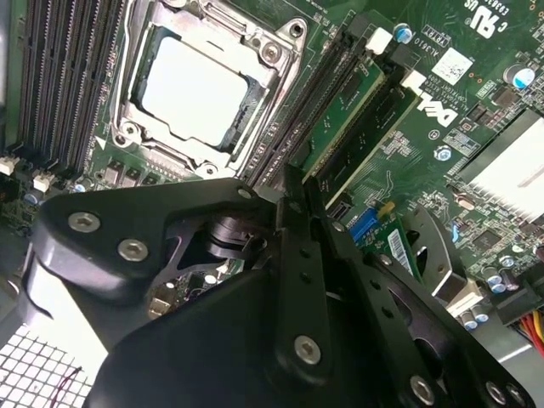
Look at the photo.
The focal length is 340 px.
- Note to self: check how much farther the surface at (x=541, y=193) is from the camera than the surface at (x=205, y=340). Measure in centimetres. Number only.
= 9.3
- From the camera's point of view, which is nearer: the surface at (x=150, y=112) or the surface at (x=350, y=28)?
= surface at (x=350, y=28)
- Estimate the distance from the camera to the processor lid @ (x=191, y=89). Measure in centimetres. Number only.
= 15.8
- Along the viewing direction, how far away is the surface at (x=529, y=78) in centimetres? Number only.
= 13.8
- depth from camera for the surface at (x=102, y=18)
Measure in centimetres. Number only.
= 14.9
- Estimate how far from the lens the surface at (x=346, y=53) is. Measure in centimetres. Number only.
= 14.5
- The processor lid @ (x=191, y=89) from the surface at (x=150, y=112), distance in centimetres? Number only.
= 2.6
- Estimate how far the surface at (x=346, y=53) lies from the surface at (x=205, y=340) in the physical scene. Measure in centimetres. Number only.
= 13.0
